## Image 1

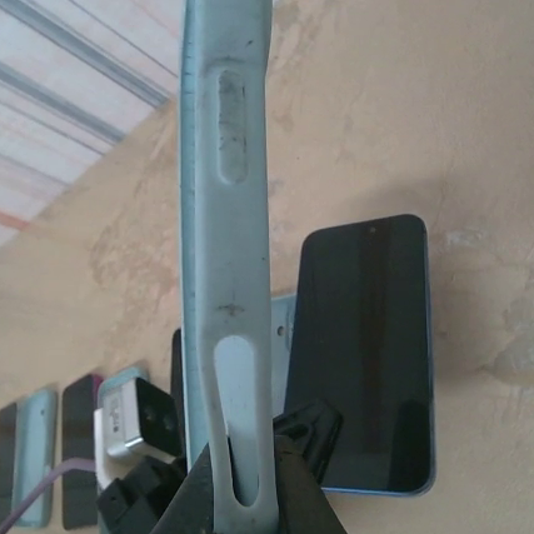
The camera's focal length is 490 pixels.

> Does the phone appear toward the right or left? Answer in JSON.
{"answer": "right"}
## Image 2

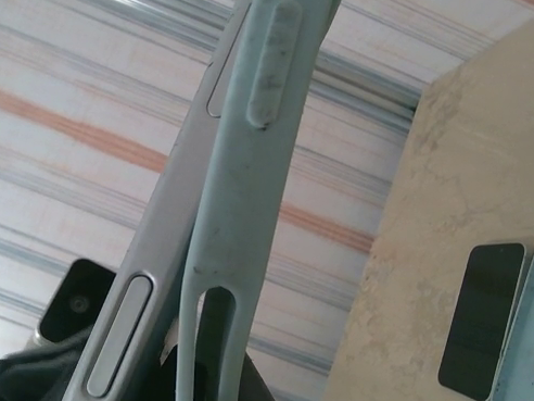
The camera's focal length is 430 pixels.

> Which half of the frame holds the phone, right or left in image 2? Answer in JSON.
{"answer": "right"}
